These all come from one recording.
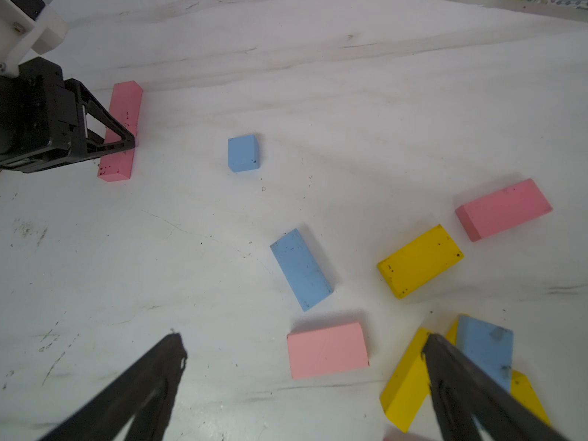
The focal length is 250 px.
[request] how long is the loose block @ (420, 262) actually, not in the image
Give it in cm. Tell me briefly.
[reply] Roughly 6.3 cm.
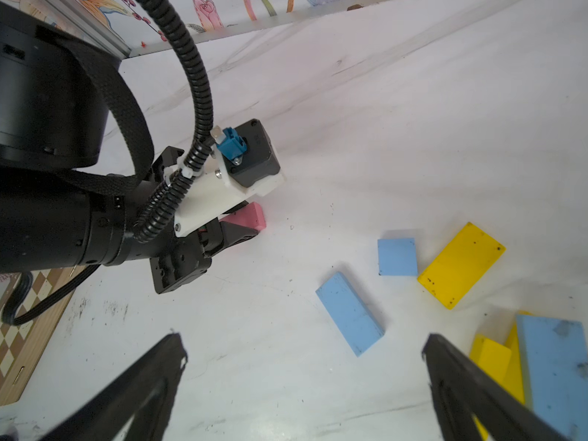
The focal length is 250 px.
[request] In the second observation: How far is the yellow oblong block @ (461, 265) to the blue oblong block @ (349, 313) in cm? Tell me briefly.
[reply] ~9.6 cm
